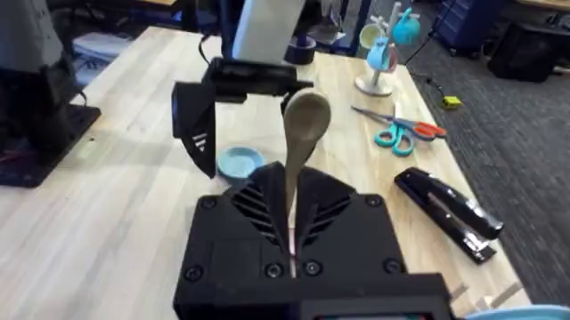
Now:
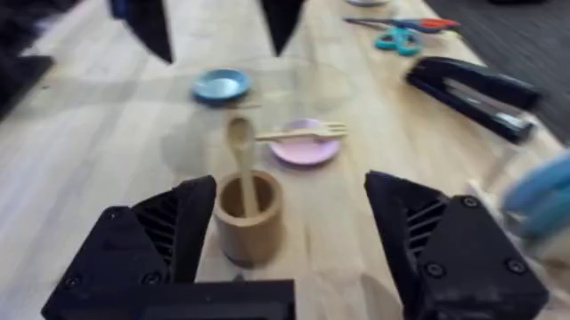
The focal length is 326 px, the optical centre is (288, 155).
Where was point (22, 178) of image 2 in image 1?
[69, 230]
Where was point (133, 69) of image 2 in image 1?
[167, 133]
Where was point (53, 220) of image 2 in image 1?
[93, 275]
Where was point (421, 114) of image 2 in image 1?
[403, 218]
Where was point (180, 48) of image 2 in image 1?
hidden
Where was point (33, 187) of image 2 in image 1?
[77, 240]
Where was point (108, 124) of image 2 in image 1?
[143, 187]
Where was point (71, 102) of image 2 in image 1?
[113, 159]
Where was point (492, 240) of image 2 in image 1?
on the gripper
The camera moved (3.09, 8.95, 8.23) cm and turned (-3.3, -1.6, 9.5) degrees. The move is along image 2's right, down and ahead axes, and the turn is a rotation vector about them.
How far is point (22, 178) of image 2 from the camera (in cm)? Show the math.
Match in image 1: (69, 230)
Lens distortion: small
Corrected for the turn = (69, 230) rotated by (3.3, 1.6, -9.5) degrees = (98, 243)
Shift in x = 98 - 22 = 76 px
Pixels from centre = 98 - 288 = -190 px
Depth = (focal length * move right - pixels from centre * move ahead) / shift = (326 * 3.09 - (-190) * 8.23) / 76 = (1007.34 - (-1563.7)) / 76 = 2571.04 / 76 = 33.8 cm
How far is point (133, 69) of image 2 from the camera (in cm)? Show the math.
Match in image 1: (167, 133)
Lens distortion: small
Corrected for the turn = (167, 133) rotated by (3.3, 1.6, -9.5) degrees = (173, 134)
Shift in y = 134 - 69 = 65 px
Pixels from centre = 134 - 155 = -21 px
Depth = (focal length * move down - pixels from centre * move ahead) / shift = (326 * 8.95 - (-21) * 8.23) / 65 = (2917.7 - (-172.83)) / 65 = 3090.53 / 65 = 47.5 cm
